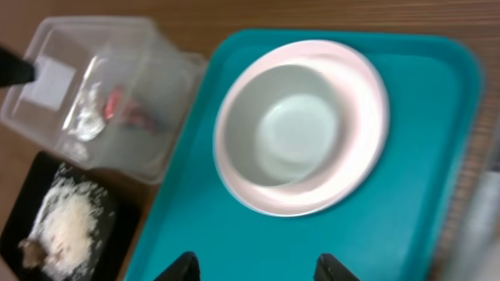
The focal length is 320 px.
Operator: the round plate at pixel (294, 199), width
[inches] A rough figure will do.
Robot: 7
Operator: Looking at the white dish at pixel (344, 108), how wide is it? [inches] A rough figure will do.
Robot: 7
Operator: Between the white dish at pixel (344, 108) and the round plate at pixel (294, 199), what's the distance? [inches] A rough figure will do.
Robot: 4
